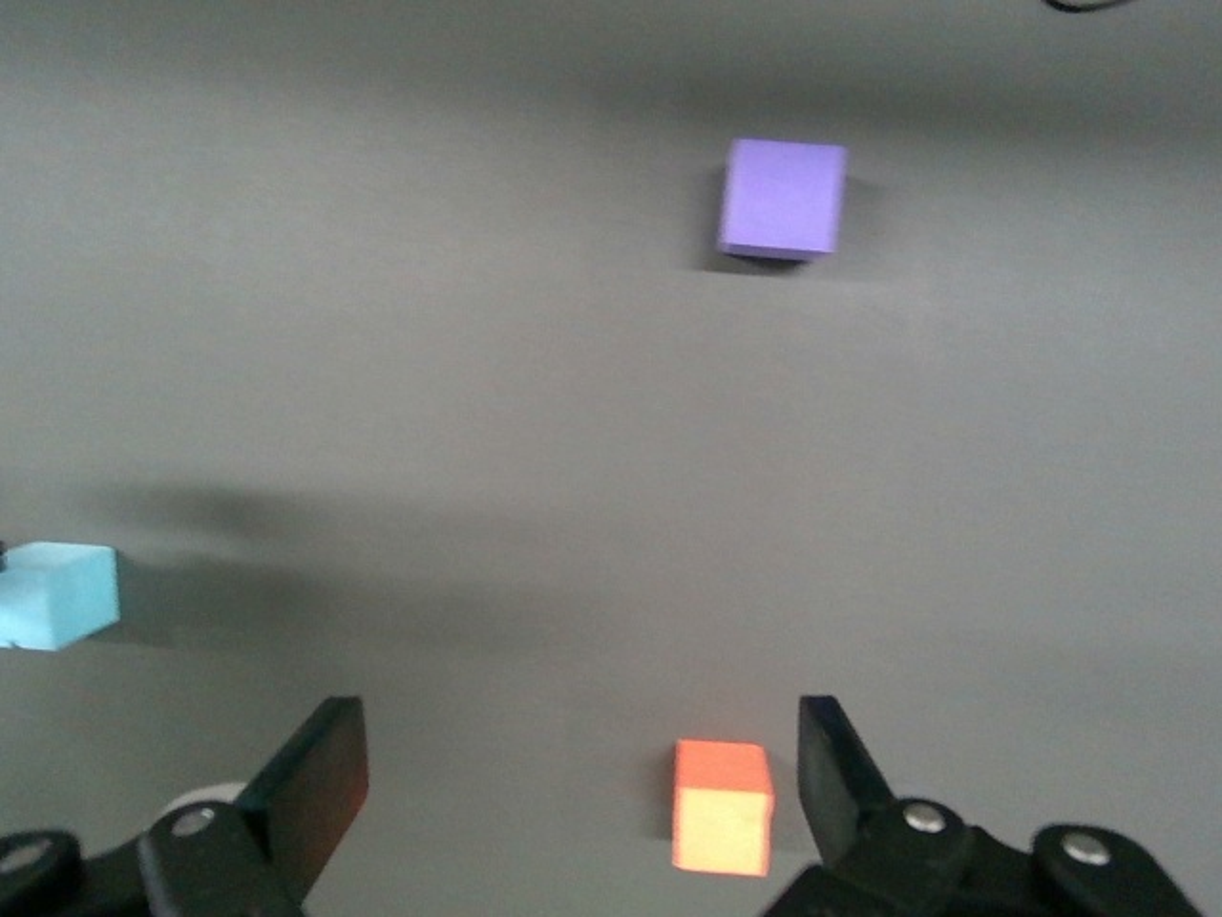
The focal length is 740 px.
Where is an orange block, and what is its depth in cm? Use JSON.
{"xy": [722, 805], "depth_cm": 50.0}
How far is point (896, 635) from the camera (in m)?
0.531
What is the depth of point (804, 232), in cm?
43.7
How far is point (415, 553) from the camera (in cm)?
54.7
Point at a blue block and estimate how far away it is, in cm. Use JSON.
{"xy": [52, 595], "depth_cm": 51.3}
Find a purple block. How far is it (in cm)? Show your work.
Location: (779, 197)
Edges: (720, 195), (841, 210)
Size in pixels = sqrt((841 - 720)**2 + (210 - 195)**2) = 122 px
Actual size ~ 7.2 cm
Depth = focal length * actual size / size in pixels = 740 * 7.2 / 122 = 43.7 cm
